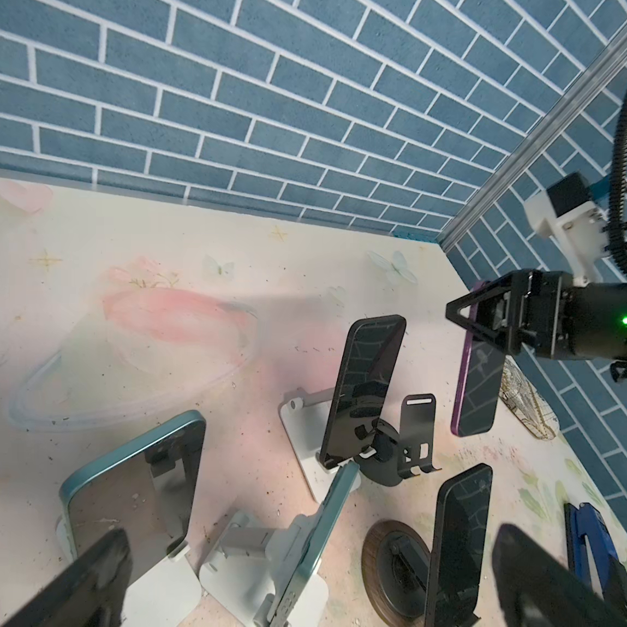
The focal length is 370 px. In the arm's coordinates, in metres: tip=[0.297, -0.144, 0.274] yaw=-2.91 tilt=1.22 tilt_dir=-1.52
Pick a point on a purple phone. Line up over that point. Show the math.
Purple phone: at (476, 392)
Where the gripper would land: below the image
Offset right in the image: about 0.221 m
Offset up in the image: about 0.153 m
Image right, in the arm's axes = (cos(yaw), sin(yaw)) = (cos(-2.91), sin(-2.91)) = (-0.973, -0.230)
Image up, in the arm's axes = (-sin(yaw), cos(yaw)) = (0.230, -0.973)
Move = offset right * image right + offset up * image up = 0.221 * (-0.973, -0.230) + 0.153 * (0.230, -0.973) = (-0.180, -0.200) m
Target = tip + move = (0.297, -0.144) + (-0.180, -0.200) = (0.117, -0.344) m
Distance to move = sqrt((-0.180)^2 + (-0.200)^2) = 0.269 m
Lined up already (within 0.02 m)? 0.269 >= 0.02, so no
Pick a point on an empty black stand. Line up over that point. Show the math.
Empty black stand: at (414, 443)
Where the gripper would land: below the image
Offset right in the image: about 0.240 m
Offset up in the image: about 0.157 m
Image right, in the arm's axes = (cos(yaw), sin(yaw)) = (cos(-2.91), sin(-2.91)) = (-0.973, -0.230)
Image up, in the arm's axes = (-sin(yaw), cos(yaw)) = (0.230, -0.973)
Move = offset right * image right + offset up * image up = 0.240 * (-0.973, -0.230) + 0.157 * (0.230, -0.973) = (-0.197, -0.208) m
Target = tip + move = (0.297, -0.144) + (-0.197, -0.208) = (0.100, -0.352) m
Distance to move = sqrt((-0.197)^2 + (-0.208)^2) = 0.286 m
Lined up already (within 0.02 m)? 0.286 >= 0.02, so no
